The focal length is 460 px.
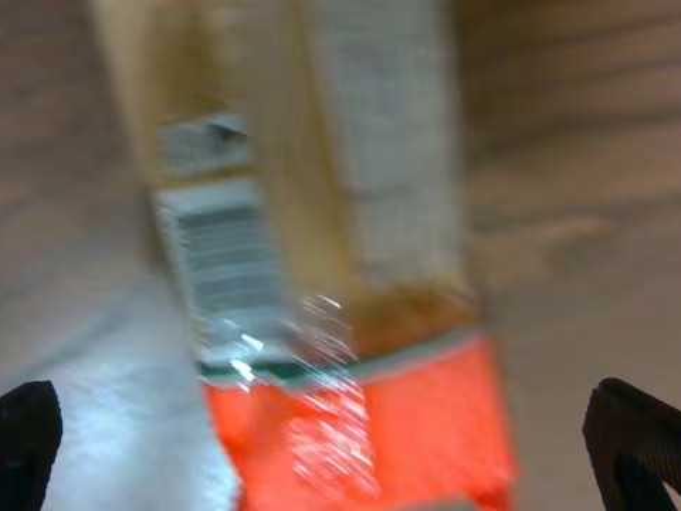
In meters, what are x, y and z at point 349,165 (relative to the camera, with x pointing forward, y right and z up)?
(0.099, 0.002, 0.019)

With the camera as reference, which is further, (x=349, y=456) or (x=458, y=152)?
(x=458, y=152)

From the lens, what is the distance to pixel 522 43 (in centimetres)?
13.7

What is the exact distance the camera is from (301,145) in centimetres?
9.8

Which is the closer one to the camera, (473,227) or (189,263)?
(189,263)

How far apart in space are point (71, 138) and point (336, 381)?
0.319 feet

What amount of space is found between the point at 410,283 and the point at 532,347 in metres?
0.08

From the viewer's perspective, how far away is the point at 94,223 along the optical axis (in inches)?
5.14

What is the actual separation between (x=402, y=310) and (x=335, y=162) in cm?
3.7

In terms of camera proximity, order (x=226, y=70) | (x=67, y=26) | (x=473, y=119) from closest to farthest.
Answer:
(x=226, y=70) < (x=67, y=26) < (x=473, y=119)

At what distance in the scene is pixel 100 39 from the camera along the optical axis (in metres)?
0.12

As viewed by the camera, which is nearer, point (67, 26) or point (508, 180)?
point (67, 26)

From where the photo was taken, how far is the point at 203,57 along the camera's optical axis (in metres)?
0.10

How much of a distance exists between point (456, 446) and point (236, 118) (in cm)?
9.7

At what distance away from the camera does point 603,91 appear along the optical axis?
0.475 feet

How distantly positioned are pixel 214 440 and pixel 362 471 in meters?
0.06

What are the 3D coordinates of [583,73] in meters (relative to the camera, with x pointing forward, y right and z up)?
(0.143, 0.075, 0.057)

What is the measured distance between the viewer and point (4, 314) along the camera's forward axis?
0.434ft

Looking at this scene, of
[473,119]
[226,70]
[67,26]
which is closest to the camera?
[226,70]

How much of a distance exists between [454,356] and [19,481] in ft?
0.31

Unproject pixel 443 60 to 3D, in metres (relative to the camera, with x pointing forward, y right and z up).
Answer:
(0.135, 0.030, 0.057)

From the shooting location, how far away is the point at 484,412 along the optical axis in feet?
0.40

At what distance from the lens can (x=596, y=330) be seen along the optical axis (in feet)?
0.54
